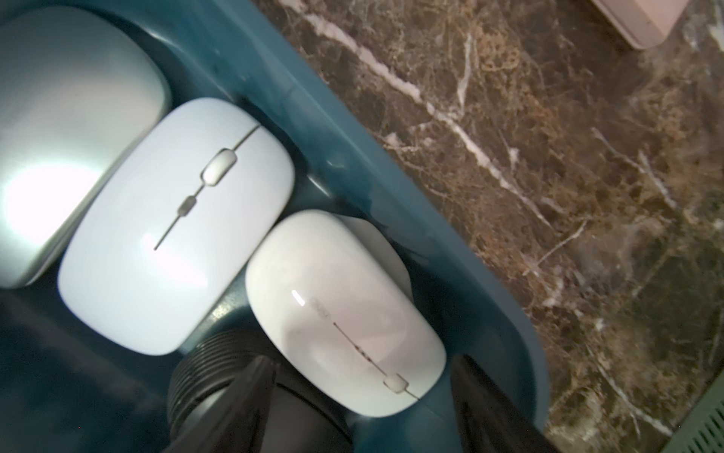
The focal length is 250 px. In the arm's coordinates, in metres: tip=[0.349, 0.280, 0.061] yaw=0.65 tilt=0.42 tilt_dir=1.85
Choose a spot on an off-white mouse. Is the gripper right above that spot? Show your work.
Off-white mouse: pixel (345, 313)
Going straight down, the gripper lands at: (356, 355)
Gap right in the image ≈ -0.005 m
Gap up in the image ≈ 0.016 m
Image right, in the arm's axes = (cos(yaw), sin(yaw)) = (cos(0.65), sin(0.65)) = (0.796, 0.605)
Image up, in the arm's axes = (-sin(yaw), cos(yaw)) = (-0.605, 0.796)
Move = gap right × image right + gap up × image up = -0.005 × (0.796, 0.605) + 0.016 × (-0.605, 0.796) = (-0.014, 0.010) m
Target = tip + move = (0.349, 0.280) + (-0.014, 0.010) = (0.335, 0.290) m
Distance to move = √((-0.014)² + 0.010²) = 0.017 m
Lined up (within 0.02 m)? 0.017 < 0.02, so yes
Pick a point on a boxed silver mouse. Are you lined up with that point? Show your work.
Boxed silver mouse: pixel (71, 117)
Going straight down, the gripper lands at: (356, 355)
Gap right in the image ≈ -0.107 m
Gap up in the image ≈ 0.087 m
Image right, in the arm's axes = (cos(yaw), sin(yaw)) = (cos(0.65), sin(0.65)) = (0.796, 0.605)
Image up, in the arm's axes = (-sin(yaw), cos(yaw)) = (-0.605, 0.796)
Move = gap right × image right + gap up × image up = -0.107 × (0.796, 0.605) + 0.087 × (-0.605, 0.796) = (-0.138, 0.005) m
Target = tip + move = (0.349, 0.280) + (-0.138, 0.005) = (0.211, 0.285) m
Distance to move = √((-0.138)² + 0.005²) = 0.138 m
Lined up (within 0.02 m)? 0.138 ≥ 0.02, so no
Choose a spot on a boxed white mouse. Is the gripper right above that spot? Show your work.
Boxed white mouse: pixel (176, 228)
Going straight down, the gripper lands at: (356, 355)
Gap right in the image ≈ -0.071 m
Gap up in the image ≈ 0.049 m
Image right, in the arm's axes = (cos(yaw), sin(yaw)) = (cos(0.65), sin(0.65)) = (0.796, 0.605)
Image up, in the arm's axes = (-sin(yaw), cos(yaw)) = (-0.605, 0.796)
Move = gap right × image right + gap up × image up = -0.071 × (0.796, 0.605) + 0.049 × (-0.605, 0.796) = (-0.086, -0.004) m
Target = tip + move = (0.349, 0.280) + (-0.086, -0.004) = (0.263, 0.276) m
Distance to move = √((-0.086)² + (-0.004)²) = 0.086 m
Lined up (within 0.02 m)? 0.086 ≥ 0.02, so no
